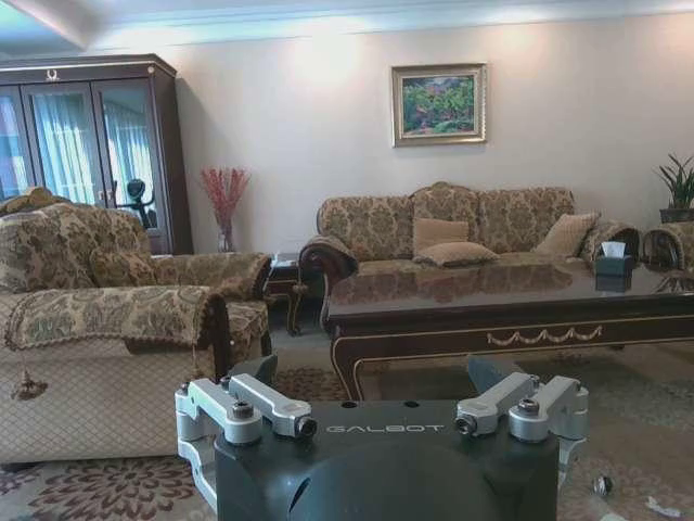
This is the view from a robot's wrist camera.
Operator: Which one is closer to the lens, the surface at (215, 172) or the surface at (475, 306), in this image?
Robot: the surface at (475, 306)
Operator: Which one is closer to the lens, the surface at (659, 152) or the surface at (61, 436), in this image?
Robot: the surface at (61, 436)
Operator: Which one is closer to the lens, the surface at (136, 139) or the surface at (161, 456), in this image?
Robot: the surface at (161, 456)
